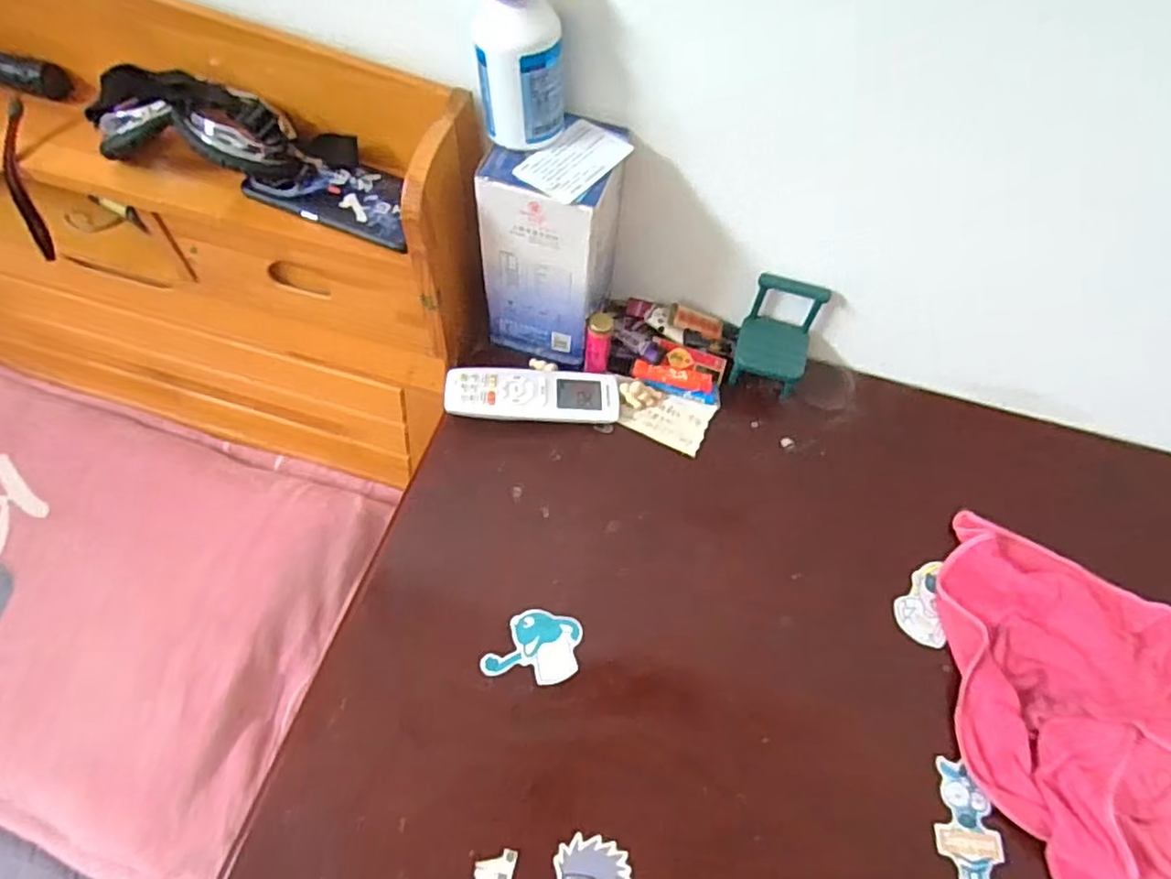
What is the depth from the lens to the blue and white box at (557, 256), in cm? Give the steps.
Opposite edges: (531, 152), (531, 355)
Physical size parallel to the image plane: about 18.3 cm
Apparent size = 355 - 152 = 203 px
Focal length: about 660 px
Distance from the camera = focal length * physical size / apparent size = 660 * 18.3 / 203 = 59.5 cm
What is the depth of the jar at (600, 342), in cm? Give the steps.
Opposite edges: (602, 311), (593, 373)
Physical size parallel to the image plane: about 5.9 cm
Apparent size = sqrt((602 - 593)^2 + (373 - 311)^2) = 63 px
Distance from the camera = focal length * physical size / apparent size = 660 * 5.9 / 63 = 61.8 cm
